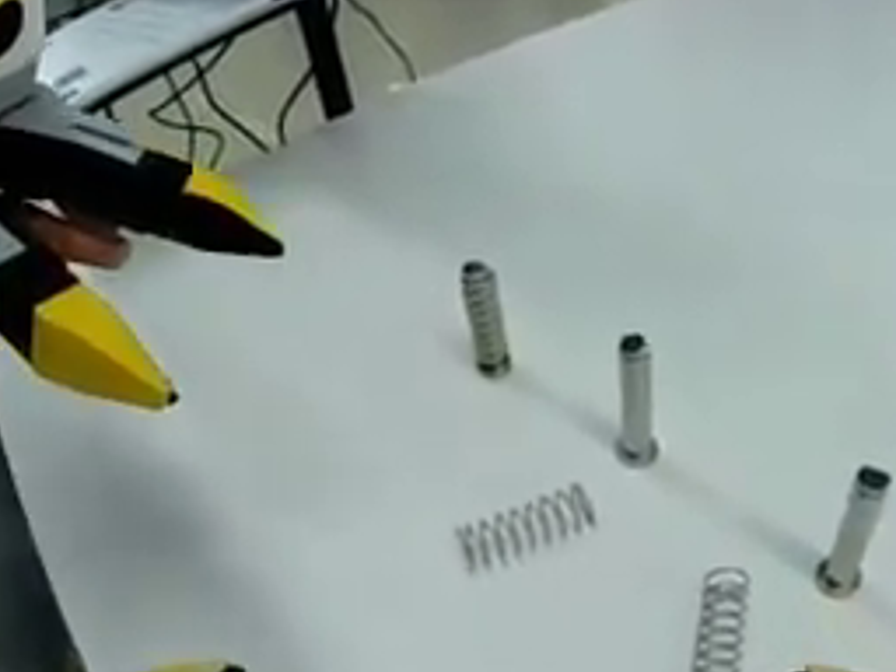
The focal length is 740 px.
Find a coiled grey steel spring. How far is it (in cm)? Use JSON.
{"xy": [516, 533], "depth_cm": 28.0}
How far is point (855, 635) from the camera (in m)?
0.222
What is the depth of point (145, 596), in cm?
27.6
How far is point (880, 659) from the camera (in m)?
0.212
